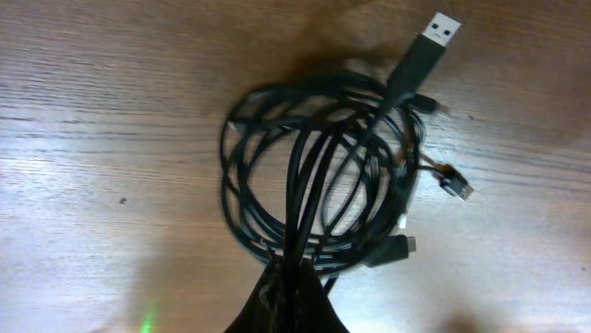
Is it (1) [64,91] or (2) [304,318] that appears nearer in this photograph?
(2) [304,318]

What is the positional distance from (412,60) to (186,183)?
157 mm

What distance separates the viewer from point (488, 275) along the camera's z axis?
0.320m

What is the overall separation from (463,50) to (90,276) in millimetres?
327

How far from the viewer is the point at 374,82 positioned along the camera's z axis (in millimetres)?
166

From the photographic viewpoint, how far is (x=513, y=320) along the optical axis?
1.326ft

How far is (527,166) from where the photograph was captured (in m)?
0.223

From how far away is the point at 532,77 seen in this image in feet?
0.581

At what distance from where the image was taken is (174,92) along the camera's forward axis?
16.2cm

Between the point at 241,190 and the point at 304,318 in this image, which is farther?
the point at 241,190

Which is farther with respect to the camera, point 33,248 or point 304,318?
point 33,248

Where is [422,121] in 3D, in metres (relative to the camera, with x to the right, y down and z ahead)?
(0.080, -0.029, 0.189)

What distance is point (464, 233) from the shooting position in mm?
269

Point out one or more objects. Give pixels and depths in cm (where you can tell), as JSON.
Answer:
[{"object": "USB plug", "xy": [440, 30], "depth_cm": 15.2}, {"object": "cables", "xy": [318, 176]}]

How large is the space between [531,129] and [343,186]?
0.133 m

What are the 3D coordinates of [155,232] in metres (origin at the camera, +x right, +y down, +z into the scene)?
(-0.109, 0.051, 0.231)

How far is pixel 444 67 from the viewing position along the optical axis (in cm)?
16.8

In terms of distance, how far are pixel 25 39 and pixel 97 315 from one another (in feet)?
0.900
